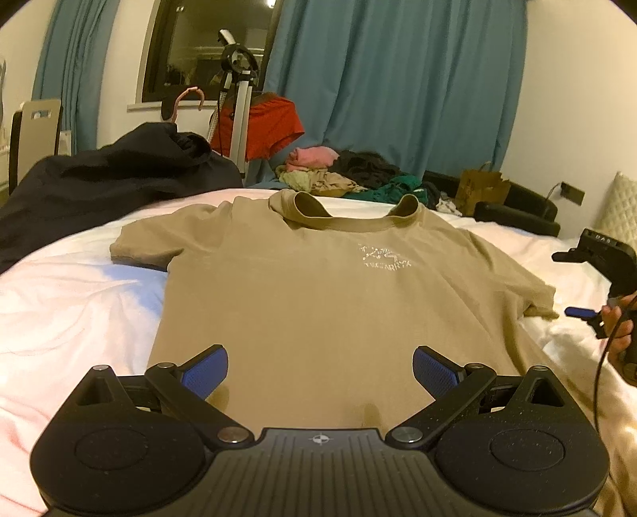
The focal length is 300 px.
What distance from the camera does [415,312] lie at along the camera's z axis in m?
0.28

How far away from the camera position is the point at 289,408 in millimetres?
177

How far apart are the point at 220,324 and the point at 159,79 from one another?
1.76 metres

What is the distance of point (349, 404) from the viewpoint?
0.19 metres

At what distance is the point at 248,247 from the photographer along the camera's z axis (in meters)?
0.34

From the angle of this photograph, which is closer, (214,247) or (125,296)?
(125,296)

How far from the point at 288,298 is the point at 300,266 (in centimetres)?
6.2

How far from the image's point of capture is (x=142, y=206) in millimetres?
416

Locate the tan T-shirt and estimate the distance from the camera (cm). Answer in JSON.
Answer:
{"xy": [319, 294], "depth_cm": 28.8}

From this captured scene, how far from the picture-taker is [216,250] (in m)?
0.33

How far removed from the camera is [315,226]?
44.2cm

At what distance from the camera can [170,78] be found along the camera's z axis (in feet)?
4.12

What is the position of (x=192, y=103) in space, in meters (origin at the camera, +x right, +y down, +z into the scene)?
(-0.692, -0.918, 1.290)

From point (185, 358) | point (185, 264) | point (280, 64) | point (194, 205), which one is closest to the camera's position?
point (185, 358)

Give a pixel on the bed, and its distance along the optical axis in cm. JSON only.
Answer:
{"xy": [72, 310], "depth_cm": 20.6}

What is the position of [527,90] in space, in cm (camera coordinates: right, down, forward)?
(133.2, -118.7, 128.9)

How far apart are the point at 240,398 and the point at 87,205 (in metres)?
0.38

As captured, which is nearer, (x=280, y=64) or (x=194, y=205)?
(x=194, y=205)

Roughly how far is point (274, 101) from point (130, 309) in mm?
1094
